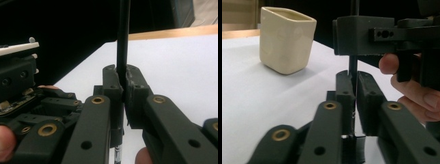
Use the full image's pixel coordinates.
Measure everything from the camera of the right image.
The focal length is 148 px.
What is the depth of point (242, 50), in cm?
32.9
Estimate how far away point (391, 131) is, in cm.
6.2
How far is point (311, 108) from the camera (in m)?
0.238
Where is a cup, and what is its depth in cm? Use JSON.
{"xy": [286, 40], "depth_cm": 25.5}
